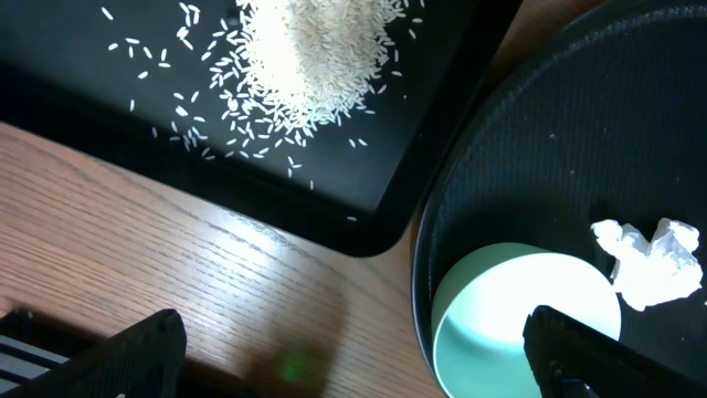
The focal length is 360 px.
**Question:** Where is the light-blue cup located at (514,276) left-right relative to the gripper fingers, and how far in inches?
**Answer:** Centering the tool tip on the light-blue cup located at (514,276) calls for a sideways translation of 4.4 in right.

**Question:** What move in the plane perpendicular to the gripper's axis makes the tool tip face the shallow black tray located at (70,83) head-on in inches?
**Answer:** To face the shallow black tray located at (70,83) head-on, the hand should translate 6.5 in left and 1.7 in up.

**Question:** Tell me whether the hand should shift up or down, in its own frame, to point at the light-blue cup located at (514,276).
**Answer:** In the gripper's frame, the vertical direction toward the light-blue cup located at (514,276) is down.

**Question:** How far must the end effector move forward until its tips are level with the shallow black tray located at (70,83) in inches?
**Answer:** For the fingertips to be even with the shallow black tray located at (70,83), the arm must advance 5.6 in.

